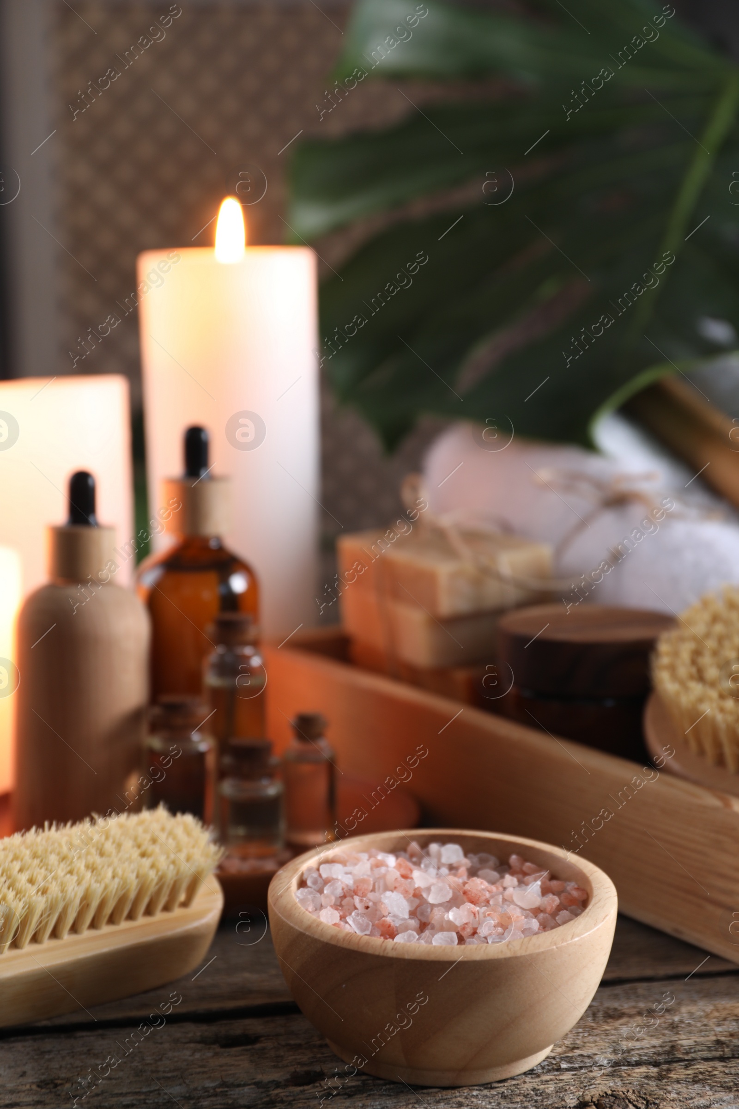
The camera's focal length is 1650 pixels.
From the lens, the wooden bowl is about 44.5 centimeters away.
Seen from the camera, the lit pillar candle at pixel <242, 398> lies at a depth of 70.1 centimeters.
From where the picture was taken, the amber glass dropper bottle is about 63.0 centimeters away.
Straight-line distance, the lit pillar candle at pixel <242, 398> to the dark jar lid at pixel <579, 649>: 19.7 centimeters.
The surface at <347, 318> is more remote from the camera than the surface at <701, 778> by 34.7 centimeters.
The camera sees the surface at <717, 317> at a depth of 78.9 centimeters.
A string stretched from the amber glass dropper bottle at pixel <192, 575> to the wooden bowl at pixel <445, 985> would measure 23.2 centimeters.
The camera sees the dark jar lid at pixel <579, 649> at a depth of 59.2 centimeters.
